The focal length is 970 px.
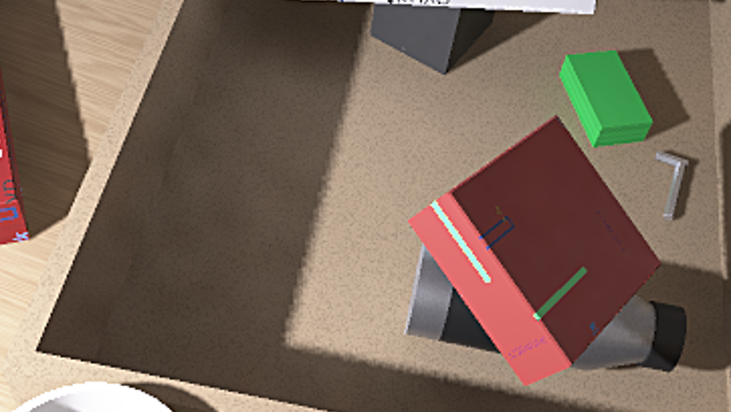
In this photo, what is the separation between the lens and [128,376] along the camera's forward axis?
0.340 metres

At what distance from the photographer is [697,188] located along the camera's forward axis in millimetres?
518

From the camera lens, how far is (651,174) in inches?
20.48

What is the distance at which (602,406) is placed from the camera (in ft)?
1.420

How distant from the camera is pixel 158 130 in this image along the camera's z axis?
1.501 feet

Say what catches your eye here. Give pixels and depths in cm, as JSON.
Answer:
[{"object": "block", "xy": [604, 97], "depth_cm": 52.9}]

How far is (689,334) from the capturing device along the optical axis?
46.1cm

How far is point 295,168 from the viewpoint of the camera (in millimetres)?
497
